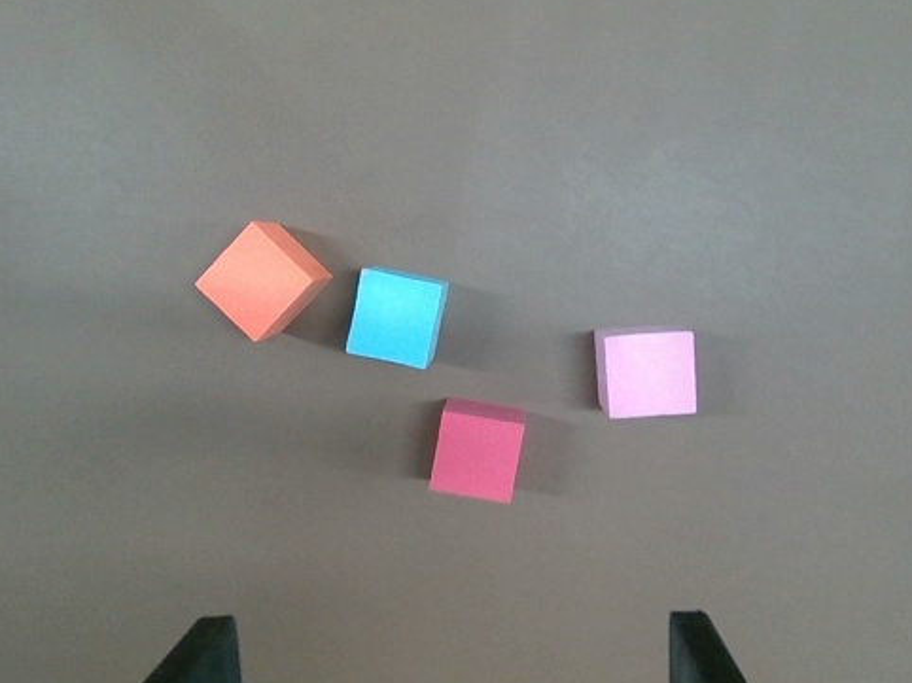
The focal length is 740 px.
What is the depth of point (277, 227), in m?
0.55
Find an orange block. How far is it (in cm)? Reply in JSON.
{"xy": [265, 277], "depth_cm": 51.1}
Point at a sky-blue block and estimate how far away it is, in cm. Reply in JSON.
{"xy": [400, 307], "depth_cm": 51.4}
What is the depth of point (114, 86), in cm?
55.3
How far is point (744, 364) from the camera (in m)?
0.57
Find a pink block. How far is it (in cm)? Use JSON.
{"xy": [481, 437], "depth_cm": 52.4}
